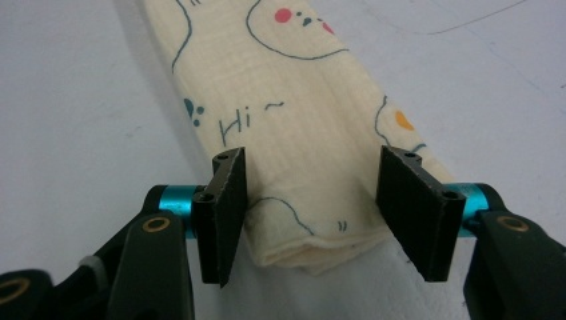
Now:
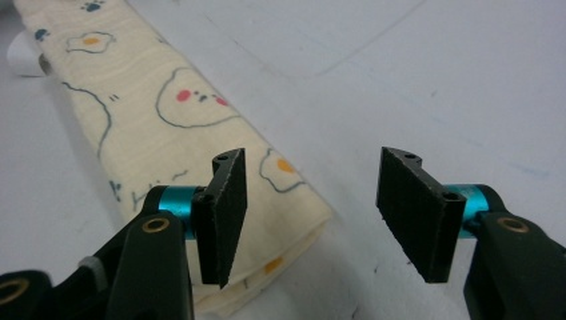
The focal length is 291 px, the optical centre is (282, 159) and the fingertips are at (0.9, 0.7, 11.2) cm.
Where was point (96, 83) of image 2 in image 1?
out of view
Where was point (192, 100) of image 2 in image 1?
[294, 23]
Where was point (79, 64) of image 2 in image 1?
out of view
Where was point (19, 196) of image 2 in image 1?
[54, 80]
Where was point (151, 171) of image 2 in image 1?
[238, 94]
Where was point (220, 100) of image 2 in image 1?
[328, 27]
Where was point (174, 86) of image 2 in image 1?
[271, 1]
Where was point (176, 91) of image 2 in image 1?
[274, 8]
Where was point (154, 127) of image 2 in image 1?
[242, 43]
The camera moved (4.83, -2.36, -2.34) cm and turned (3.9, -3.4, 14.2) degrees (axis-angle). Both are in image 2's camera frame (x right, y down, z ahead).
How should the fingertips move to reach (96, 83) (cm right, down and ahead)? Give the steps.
Same point in image 1: out of view, so can't triangulate
Depth ≈ 18.0 cm
Right of the camera = (x - centre x) * depth / focal length = (96 - 282) * 18.0 / 291 = -11.5 cm
Down from the camera = (y - centre y) * depth / focal length = (83 - 159) * 18.0 / 291 = -4.7 cm
Offset = (right, down, depth) - fingertips = (-11.5, -4.7, 18.0) - (0.9, 0.7, 11.2) = (-12.4, -5.4, 6.8) cm
Between the fingers? no
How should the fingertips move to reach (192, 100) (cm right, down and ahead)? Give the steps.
Same point in image 1: (294, 23)
Lens distortion: small
Corrected for the turn = (294, 23) rotated by (-3.9, 3.4, -14.2) degrees = (280, 45)
Shift in x = 280 - 192 = 88 px
Pixels from centre = 280 - 282 = -2 px
Depth = (focal length * move right - pixels from centre * move ahead) / shift = (291 * 4.83 - (-2) * (-2.34)) / 88 = (1405.53 - 4.68) / 88 = 1400.85 / 88 = 15.9 cm
Right of the camera = (x - centre x) * depth / focal length = (192 - 282) * 15.9 / 291 = -4.9 cm
Down from the camera = (y - centre y) * depth / focal length = (100 - 159) * 15.9 / 291 = -3.2 cm
Offset = (right, down, depth) - fingertips = (-4.9, -3.2, 15.9) - (0.9, 0.7, 11.2) = (-5.8, -3.9, 4.7) cm
Between the fingers? no
